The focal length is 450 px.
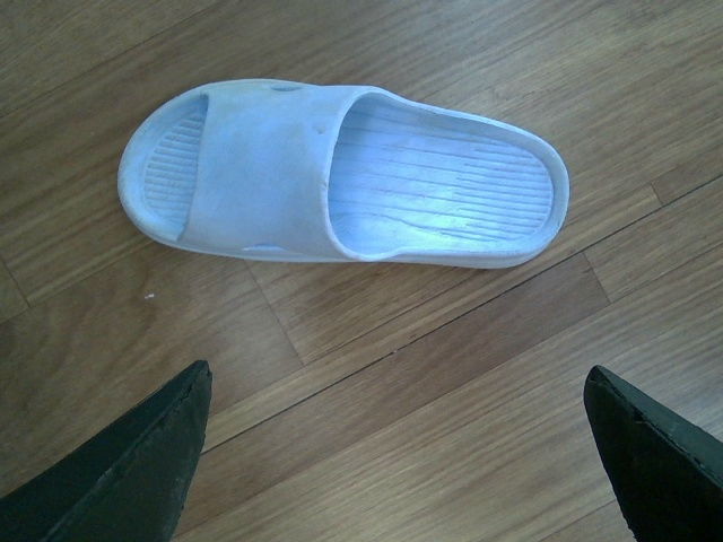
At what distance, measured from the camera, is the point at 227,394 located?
9.92 inches

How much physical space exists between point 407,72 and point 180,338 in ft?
0.667

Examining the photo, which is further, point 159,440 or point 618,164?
point 618,164

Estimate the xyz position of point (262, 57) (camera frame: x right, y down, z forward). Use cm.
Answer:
(-5.8, -12.8, 26.1)

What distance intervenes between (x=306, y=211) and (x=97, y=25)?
0.577 ft

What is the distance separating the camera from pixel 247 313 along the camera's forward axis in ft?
0.838

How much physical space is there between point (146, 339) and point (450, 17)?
10.29 inches

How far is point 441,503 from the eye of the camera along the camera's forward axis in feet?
0.847

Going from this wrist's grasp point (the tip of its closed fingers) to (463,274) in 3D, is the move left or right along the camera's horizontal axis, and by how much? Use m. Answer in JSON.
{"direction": "right", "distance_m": 0.052}

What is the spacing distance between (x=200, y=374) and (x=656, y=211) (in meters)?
0.291

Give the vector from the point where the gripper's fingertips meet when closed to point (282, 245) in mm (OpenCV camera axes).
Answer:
(-47, -38, 122)

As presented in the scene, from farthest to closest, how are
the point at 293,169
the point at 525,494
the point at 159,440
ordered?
the point at 525,494 → the point at 293,169 → the point at 159,440

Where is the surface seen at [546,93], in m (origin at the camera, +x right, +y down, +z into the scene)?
(0.113, -0.112, 0.274)

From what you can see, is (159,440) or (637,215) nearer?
(159,440)

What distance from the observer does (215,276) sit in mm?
255

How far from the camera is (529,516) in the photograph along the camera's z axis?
263mm

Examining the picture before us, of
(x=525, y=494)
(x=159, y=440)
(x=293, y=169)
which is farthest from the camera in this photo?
(x=525, y=494)

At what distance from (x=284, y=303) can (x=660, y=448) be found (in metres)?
0.204

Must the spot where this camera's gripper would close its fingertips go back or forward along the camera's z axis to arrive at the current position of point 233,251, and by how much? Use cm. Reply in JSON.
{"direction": "forward", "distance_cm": 12.7}

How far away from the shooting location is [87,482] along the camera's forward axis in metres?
0.063

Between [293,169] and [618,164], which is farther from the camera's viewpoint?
[618,164]

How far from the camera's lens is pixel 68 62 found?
0.830ft

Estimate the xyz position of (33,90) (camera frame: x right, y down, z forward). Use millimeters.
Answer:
(-186, -105, 252)

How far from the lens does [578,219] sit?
0.272 meters

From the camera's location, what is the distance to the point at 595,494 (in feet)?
0.874

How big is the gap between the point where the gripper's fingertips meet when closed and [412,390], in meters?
0.166

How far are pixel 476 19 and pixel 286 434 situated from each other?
0.889 ft
